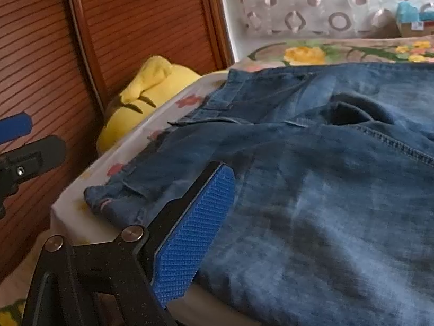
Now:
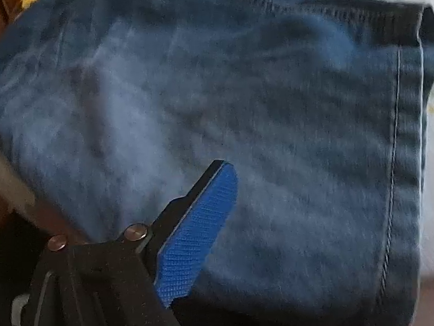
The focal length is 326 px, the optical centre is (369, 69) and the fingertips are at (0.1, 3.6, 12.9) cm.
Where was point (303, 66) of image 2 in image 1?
out of view
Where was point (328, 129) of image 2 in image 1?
out of view
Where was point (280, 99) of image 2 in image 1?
out of view
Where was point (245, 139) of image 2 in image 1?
out of view
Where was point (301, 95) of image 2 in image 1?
out of view
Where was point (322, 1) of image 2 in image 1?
out of view
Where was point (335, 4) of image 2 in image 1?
out of view
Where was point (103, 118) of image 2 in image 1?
[349, 268]
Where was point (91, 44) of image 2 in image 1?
[281, 191]
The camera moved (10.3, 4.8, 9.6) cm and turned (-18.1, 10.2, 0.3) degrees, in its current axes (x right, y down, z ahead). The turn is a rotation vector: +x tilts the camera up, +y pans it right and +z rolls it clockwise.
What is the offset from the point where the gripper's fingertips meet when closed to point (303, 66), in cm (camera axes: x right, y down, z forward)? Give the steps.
Same point in image 1: out of view, so can't triangulate
Depth by eye ≈ 17.9 cm
Right of the camera = (x - centre x) × depth / focal length = (303 - 369) × 17.9 / 326 = -3.6 cm
Down from the camera = (y - centre y) × depth / focal length = (66 - 69) × 17.9 / 326 = -0.2 cm
From the fingertips = (right, down, depth) - fingertips = (-3.6, -0.2, 17.9) - (0.1, 3.6, 12.9) = (-3.7, -3.8, 5.0) cm
Between the fingers? no
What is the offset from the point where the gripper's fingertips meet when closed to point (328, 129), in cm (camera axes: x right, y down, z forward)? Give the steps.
Same point in image 1: out of view, so can't triangulate
Depth by eye ≈ 15.8 cm
Right of the camera = (x - centre x) × depth / focal length = (328 - 369) × 15.8 / 326 = -2.0 cm
Down from the camera = (y - centre y) × depth / focal length = (129 - 69) × 15.8 / 326 = 2.9 cm
From the fingertips = (right, down, depth) - fingertips = (-2.0, 2.9, 15.8) - (0.1, 3.6, 12.9) = (-2.1, -0.7, 2.9) cm
Between the fingers? no
